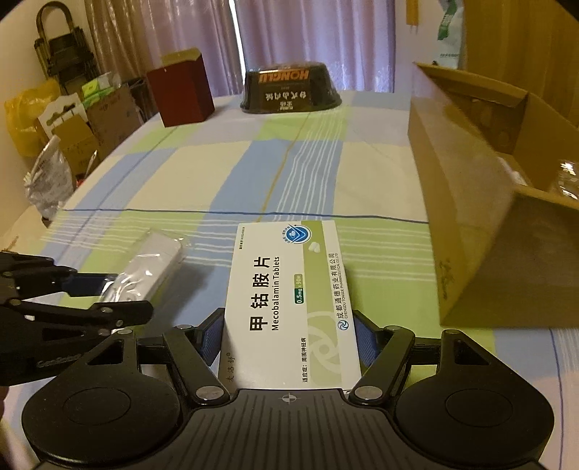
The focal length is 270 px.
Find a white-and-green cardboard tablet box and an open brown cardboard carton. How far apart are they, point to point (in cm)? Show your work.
White-and-green cardboard tablet box: at (290, 296), depth: about 13.6 cm
Open brown cardboard carton: at (470, 202), depth: about 14.0 cm
Difference in the image plane: about 12.5 cm
Depth difference = 14.0 - 13.6 = 0.4 cm
Total distance = sqrt(difference in the image plane^2 + depth difference^2) = sqrt(12.5^2 + 0.4^2) = 12.5 cm
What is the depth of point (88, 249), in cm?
28.7
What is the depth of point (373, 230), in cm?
25.4
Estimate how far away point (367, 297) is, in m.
0.21
